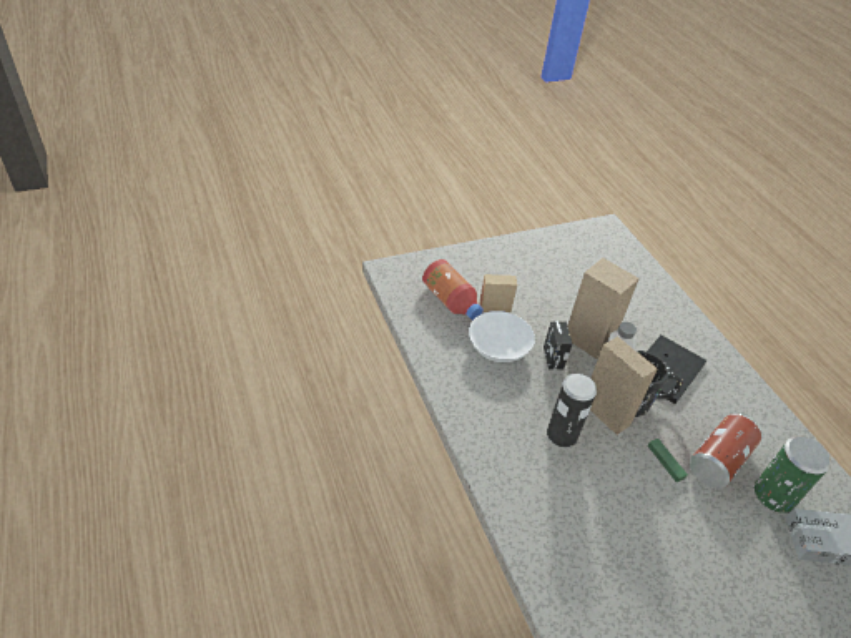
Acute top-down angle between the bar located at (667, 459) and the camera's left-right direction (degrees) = 65°
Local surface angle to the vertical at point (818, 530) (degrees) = 90°
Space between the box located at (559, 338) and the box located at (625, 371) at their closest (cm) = 7 centimetres
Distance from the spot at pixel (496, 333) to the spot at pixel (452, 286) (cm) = 12 centimetres
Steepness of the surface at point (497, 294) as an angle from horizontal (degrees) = 90°
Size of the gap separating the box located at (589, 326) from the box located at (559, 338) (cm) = 3 centimetres
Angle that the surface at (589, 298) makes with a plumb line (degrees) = 0°
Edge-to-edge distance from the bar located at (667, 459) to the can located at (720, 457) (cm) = 1 centimetre
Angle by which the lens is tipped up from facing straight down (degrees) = 45°
